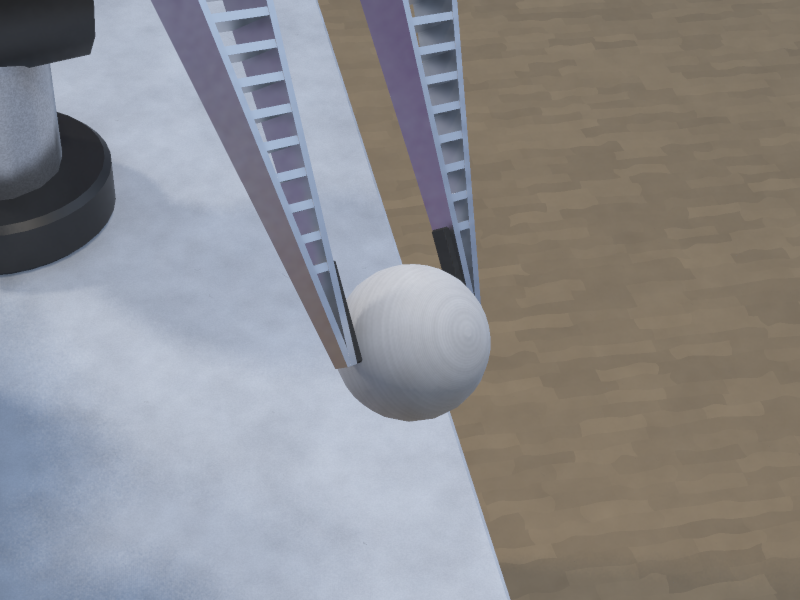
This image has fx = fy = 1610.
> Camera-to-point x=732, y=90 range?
284.5 centimeters
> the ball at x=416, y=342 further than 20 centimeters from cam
Yes
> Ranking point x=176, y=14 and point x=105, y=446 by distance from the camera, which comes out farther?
Point x=105, y=446
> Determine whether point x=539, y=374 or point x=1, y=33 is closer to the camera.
Point x=1, y=33
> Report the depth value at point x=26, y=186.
95.7 centimeters
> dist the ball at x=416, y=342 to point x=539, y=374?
182.7 centimeters
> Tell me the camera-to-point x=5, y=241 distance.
93.6 centimeters
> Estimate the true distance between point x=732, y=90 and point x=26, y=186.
207.5 centimeters
